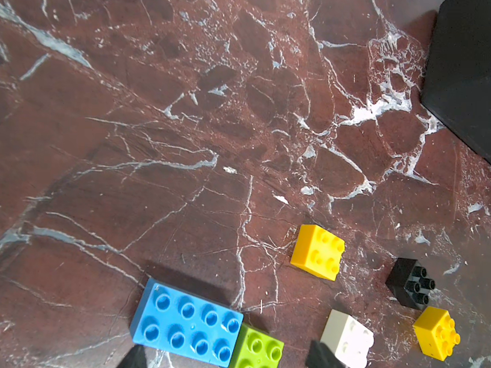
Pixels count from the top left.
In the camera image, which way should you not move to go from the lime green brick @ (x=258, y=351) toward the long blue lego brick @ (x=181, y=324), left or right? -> right
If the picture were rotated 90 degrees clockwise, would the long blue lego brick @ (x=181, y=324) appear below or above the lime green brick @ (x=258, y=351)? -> above
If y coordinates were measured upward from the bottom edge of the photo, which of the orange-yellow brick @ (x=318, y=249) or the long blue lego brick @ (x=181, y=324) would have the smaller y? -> the long blue lego brick
